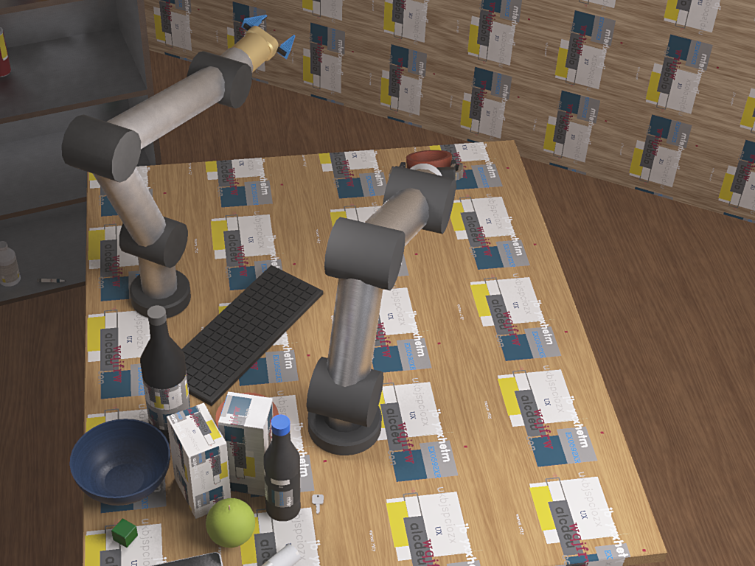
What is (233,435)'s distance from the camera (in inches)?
82.32

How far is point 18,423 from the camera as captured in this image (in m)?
3.395

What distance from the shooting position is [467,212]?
2747mm

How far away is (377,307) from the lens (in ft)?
7.046

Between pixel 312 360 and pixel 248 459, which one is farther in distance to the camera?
pixel 312 360

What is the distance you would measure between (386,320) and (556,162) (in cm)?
188.9

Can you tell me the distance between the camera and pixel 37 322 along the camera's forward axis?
144.16 inches

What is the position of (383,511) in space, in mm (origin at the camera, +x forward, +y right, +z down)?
(2182, 10, 393)

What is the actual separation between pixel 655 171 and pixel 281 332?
202.4 centimetres

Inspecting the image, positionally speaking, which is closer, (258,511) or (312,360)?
(258,511)

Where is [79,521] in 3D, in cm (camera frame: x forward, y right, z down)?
(317.9, -74.9, 59.9)

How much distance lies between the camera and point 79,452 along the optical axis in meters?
2.187

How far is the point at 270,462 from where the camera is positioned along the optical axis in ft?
6.763

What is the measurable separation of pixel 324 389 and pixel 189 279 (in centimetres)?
51.0

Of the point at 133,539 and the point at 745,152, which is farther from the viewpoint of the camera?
the point at 745,152

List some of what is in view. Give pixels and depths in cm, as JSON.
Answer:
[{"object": "key", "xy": [318, 501], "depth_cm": 218.7}, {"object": "cube", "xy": [124, 533], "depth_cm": 209.8}]

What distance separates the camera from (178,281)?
2.517 m

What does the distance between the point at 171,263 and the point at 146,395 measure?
0.309m
